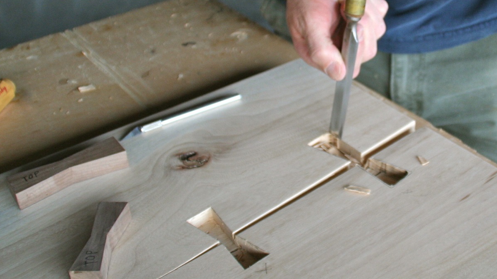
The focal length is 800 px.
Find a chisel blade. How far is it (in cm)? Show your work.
Position in the image: (347, 79)
Opposite edges: (335, 136), (354, 18)
Size in pixels = √((354 - 335)² + (136 - 18)²) = 120 px
True size ≈ 11.9 cm
Distance = focal length · true size / size in pixels = 800 · 11.9 / 120 = 79.3 cm
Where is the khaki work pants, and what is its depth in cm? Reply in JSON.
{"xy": [488, 90], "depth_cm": 95.8}
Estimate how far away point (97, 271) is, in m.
0.65
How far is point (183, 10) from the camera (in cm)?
106.9
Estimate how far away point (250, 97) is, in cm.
85.2
